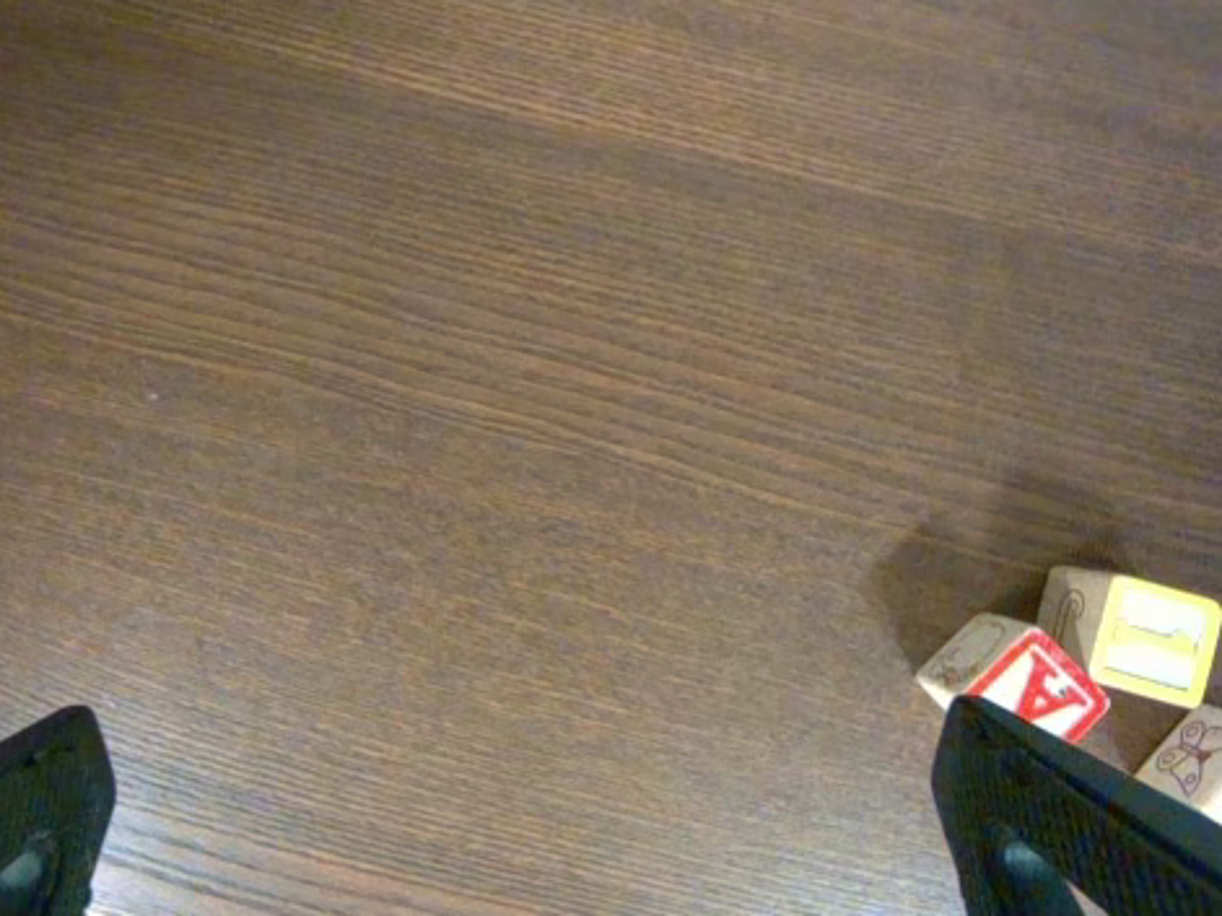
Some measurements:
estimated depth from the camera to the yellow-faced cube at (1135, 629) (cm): 22.8
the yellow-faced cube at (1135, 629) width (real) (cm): 2.9
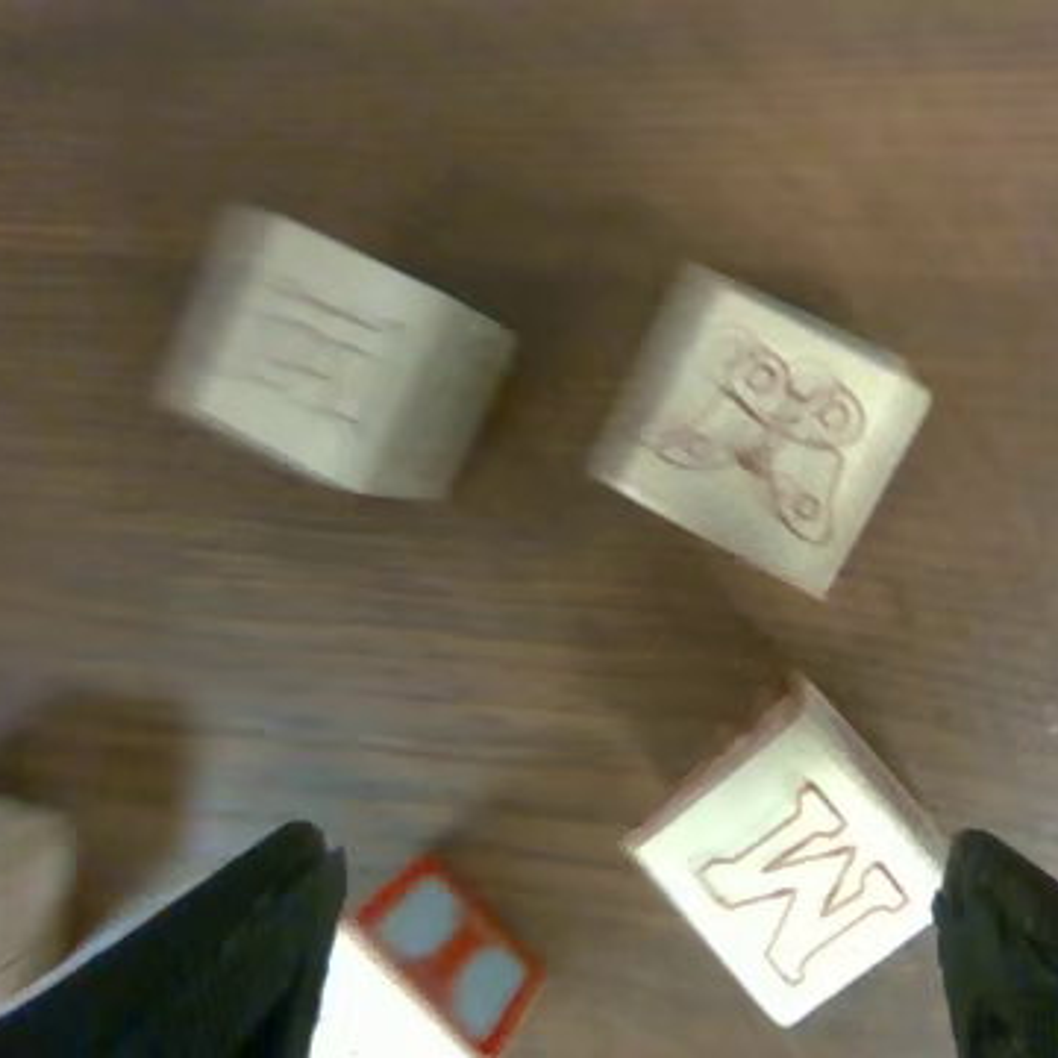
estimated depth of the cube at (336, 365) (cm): 12.5
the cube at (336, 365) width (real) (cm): 2.9
